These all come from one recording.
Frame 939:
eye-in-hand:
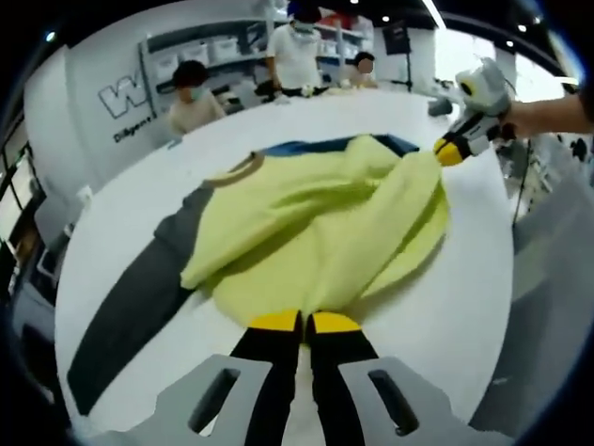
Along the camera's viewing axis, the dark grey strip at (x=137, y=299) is 17.2 centimeters out.
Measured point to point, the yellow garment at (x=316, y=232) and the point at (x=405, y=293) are 10.9 centimeters apart.
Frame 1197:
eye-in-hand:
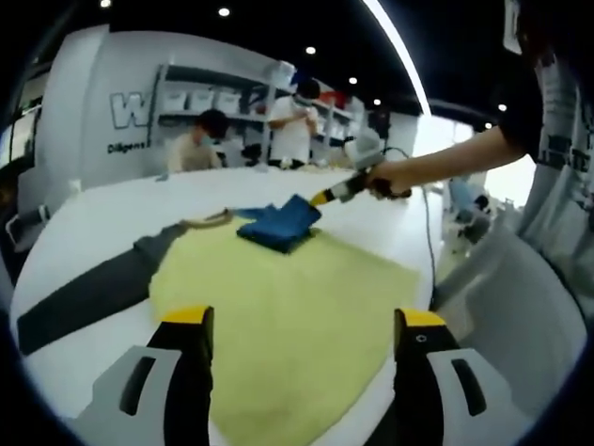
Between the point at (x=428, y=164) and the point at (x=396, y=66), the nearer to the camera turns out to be the point at (x=428, y=164).
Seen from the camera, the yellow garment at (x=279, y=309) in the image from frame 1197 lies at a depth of 22.4 centimeters.
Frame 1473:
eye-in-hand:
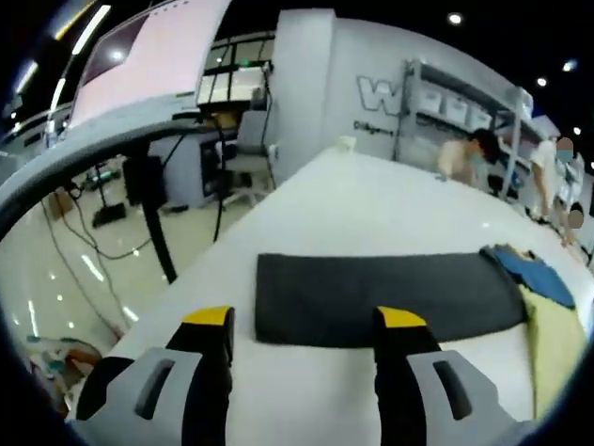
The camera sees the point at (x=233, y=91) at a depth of 280.7 centimeters.
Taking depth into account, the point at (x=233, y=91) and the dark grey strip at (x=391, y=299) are 374.8 centimeters apart.
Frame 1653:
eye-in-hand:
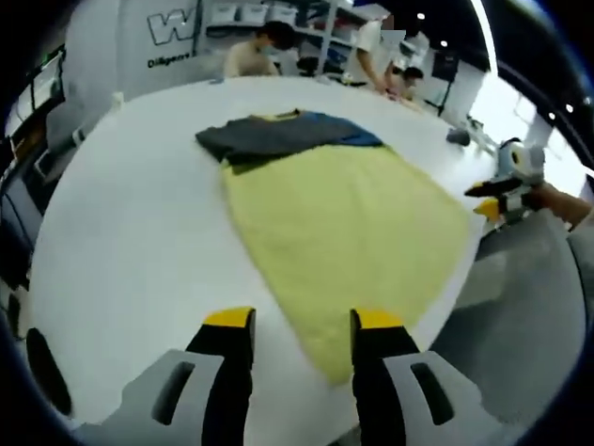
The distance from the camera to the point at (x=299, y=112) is 41.9 centimeters.
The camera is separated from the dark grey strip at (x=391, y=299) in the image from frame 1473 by 15.2 centimeters.
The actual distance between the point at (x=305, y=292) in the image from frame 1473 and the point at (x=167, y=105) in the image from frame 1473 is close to 25.0 centimeters.
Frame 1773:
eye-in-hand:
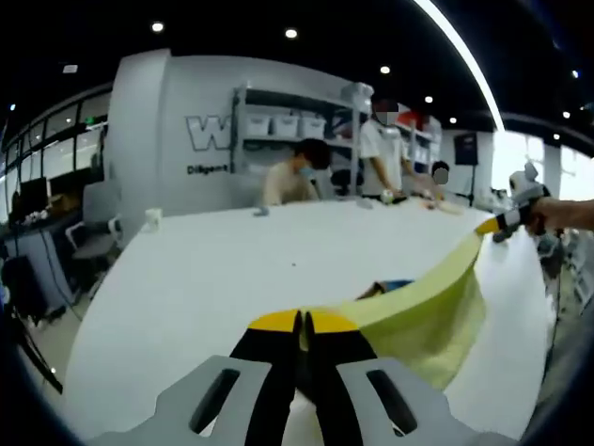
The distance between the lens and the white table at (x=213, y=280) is 38.1 centimeters.
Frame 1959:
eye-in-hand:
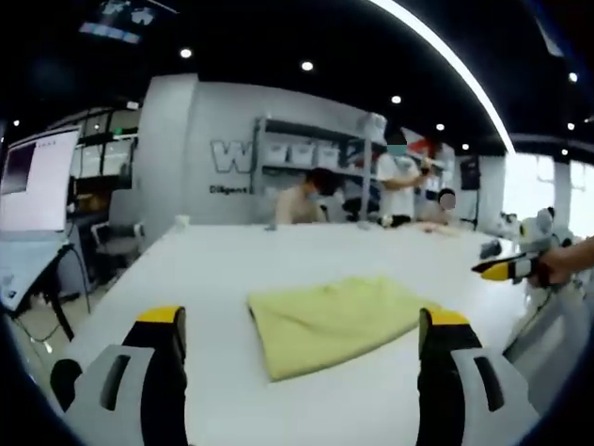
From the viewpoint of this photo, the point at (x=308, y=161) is 243.2 centimeters away.
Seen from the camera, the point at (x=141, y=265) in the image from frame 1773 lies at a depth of 39.6 centimeters.
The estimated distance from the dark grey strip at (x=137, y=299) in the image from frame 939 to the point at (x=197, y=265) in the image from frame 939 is 11.0 centimeters.
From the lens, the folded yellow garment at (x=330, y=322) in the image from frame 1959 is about 31.9 centimeters away.
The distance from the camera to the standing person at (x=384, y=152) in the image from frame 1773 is 146.2 centimeters.
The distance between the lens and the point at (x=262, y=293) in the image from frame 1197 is 24.5 centimeters.
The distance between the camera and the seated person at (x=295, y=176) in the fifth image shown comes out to 134.7 centimeters.
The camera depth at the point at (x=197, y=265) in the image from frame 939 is 17.1 centimeters.
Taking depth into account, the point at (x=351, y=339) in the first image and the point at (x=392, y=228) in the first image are 11.7 centimeters apart.
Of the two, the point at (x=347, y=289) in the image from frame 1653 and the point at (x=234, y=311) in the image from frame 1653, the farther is the point at (x=347, y=289) in the image from frame 1653.
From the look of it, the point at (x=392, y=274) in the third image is 18.0 centimeters from the camera.
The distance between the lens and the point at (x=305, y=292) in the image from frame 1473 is 15.6 centimeters.
